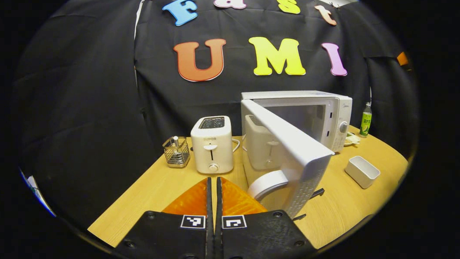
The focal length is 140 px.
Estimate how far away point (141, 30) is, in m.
0.624
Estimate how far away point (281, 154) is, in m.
0.122
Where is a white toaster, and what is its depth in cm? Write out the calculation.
Location: (210, 133)
Opposite edges: (192, 146), (231, 143)
Size in pixels = √((231 - 192)² + (146 - 143)²) = 39 px
Real size ≈ 11.2 cm
Depth = focal length × real size / size in pixels = 140 × 11.2 / 39 = 40.2 cm
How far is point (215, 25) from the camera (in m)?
0.667
